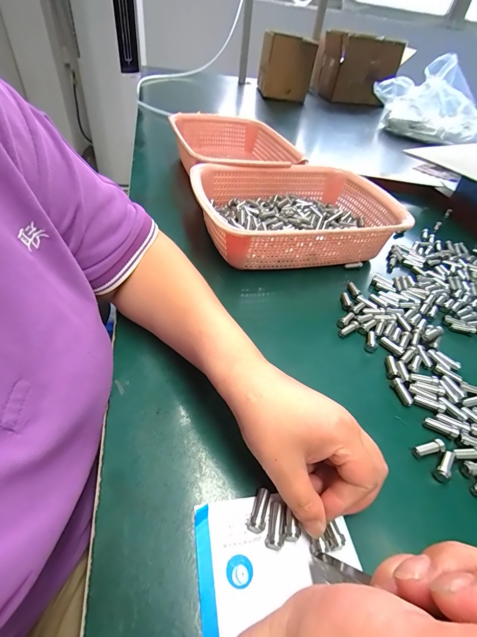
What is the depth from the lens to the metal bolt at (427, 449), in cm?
26.9
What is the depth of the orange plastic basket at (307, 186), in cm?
48.1
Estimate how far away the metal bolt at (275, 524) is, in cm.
21.5
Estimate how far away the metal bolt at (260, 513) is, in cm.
22.0
